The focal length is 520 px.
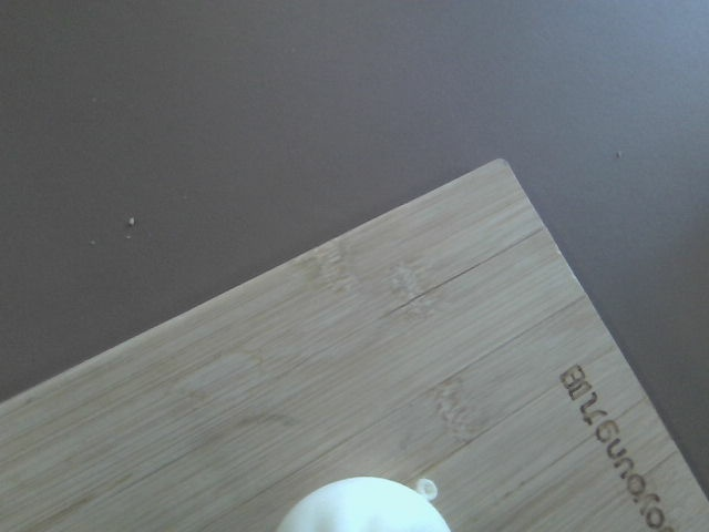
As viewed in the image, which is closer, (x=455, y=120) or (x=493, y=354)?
(x=493, y=354)

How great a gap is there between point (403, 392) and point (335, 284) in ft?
0.152

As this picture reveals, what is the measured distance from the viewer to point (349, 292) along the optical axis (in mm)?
190

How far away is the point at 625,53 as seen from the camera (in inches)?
10.00

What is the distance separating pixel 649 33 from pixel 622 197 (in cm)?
9.3

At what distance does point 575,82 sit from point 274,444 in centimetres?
21.1

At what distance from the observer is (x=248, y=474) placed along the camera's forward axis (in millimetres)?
170

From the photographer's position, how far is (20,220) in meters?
0.187

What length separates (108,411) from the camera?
167 mm

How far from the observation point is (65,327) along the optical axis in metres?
0.182

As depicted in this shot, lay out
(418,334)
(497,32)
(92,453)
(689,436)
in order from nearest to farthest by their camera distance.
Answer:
(92,453), (418,334), (689,436), (497,32)

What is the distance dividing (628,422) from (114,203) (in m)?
0.214

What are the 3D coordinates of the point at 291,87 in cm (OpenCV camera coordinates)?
(-2.7, -7.7, 21.7)

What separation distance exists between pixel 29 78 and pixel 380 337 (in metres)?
0.168

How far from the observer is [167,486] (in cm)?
16.5

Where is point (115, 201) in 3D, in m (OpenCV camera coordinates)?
(-0.090, -0.026, 0.194)

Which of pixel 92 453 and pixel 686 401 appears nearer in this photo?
pixel 92 453

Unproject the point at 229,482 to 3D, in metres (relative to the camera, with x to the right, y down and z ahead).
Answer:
(-0.041, 0.070, 0.168)

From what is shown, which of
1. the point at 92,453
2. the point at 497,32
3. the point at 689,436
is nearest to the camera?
the point at 92,453

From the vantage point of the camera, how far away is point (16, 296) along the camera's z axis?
0.181 m

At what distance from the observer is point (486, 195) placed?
0.688 feet

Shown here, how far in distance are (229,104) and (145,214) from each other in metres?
0.056

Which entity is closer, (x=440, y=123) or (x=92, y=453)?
(x=92, y=453)
